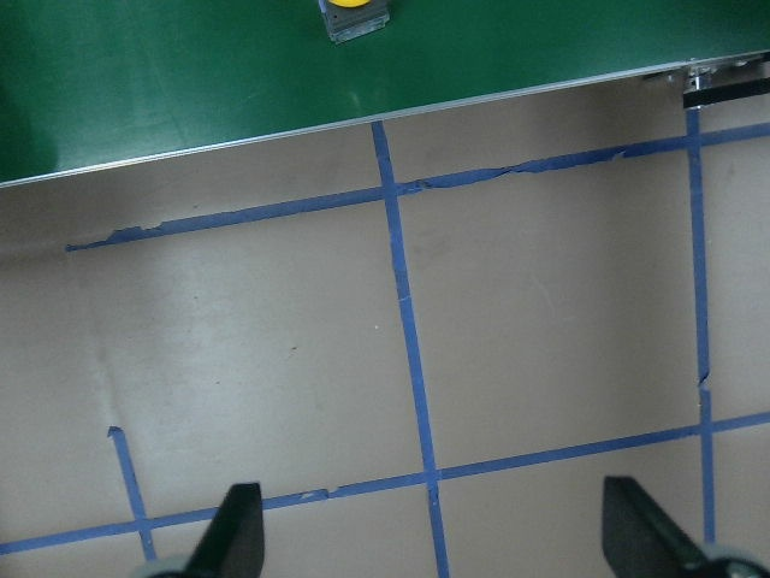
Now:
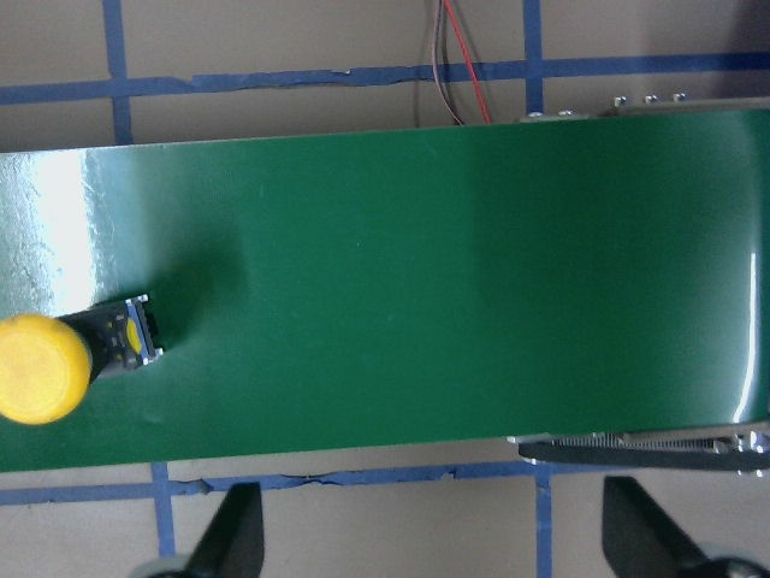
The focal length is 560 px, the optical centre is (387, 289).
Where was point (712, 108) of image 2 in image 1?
out of view
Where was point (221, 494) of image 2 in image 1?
[438, 189]
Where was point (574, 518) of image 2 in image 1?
[720, 183]
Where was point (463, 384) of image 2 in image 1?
[660, 18]
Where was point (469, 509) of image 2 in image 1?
[637, 183]
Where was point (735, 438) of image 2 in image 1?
out of view
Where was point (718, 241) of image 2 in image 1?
out of view
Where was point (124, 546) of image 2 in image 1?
[362, 243]
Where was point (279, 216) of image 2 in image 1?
out of view
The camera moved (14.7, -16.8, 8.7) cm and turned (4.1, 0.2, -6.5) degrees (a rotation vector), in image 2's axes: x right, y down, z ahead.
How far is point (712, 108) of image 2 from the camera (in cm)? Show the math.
Match in image 1: out of view, so can't triangulate
Depth by eye ~ 25.8 cm
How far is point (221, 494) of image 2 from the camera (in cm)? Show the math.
Match in image 1: (438, 189)
Lens distortion: small
Corrected for the turn = (438, 189) rotated by (-4.1, -0.2, 6.5) degrees = (444, 236)
Shift in y = 236 - 494 = -258 px
Pixels from centre = 236 - 289 = -53 px
Depth = (focal length * move down - pixels from centre * move ahead) / shift = (560 * (-16.8) - (-53) * 8.7) / (-258) = (-9408 - (-461.1)) / (-258) = -8946.9 / (-258) = 34.7 cm
